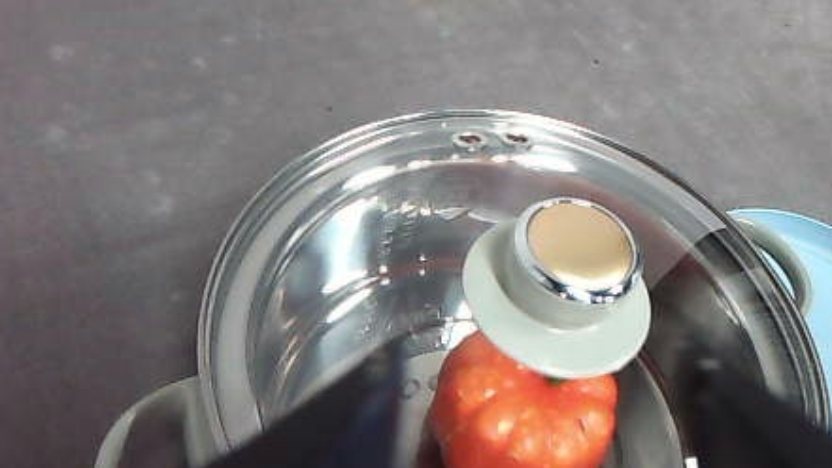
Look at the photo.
The knob at column 559, row 284 sits 15.0 centimetres from the gripper's fingertips.
